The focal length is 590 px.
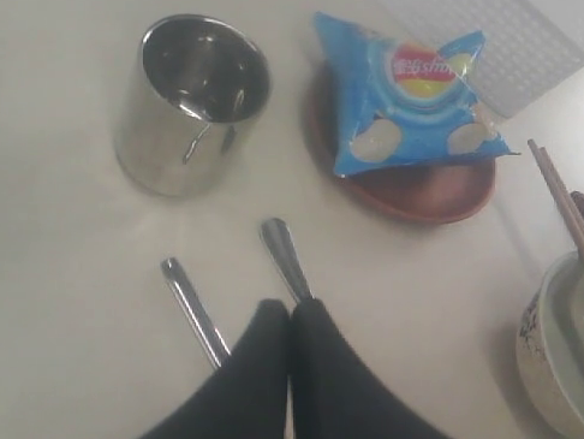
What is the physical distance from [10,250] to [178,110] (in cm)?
11.1

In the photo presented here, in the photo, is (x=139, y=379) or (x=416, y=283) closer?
(x=139, y=379)

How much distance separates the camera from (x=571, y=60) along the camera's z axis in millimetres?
422

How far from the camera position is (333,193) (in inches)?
15.53

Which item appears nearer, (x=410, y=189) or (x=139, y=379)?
(x=139, y=379)

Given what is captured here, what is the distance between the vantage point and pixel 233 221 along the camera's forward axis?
354 millimetres

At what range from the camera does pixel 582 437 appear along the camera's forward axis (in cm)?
33.2

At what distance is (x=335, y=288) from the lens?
1.182 ft

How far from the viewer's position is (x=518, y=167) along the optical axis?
0.477m

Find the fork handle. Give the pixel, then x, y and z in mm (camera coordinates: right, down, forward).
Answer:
[282,256], at (-5, 22, 352)

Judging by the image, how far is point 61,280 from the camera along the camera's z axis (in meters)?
0.299

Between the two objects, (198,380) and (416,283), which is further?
(416,283)

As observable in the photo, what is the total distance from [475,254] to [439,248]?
30 mm

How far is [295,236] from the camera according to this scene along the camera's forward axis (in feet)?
1.201

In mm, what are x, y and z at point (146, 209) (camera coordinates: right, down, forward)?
(-82, -6, 334)

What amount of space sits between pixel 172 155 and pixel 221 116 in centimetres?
3.8

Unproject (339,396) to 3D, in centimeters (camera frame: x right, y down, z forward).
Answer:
(0.6, 2.3, 7.8)

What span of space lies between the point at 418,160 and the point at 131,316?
196mm
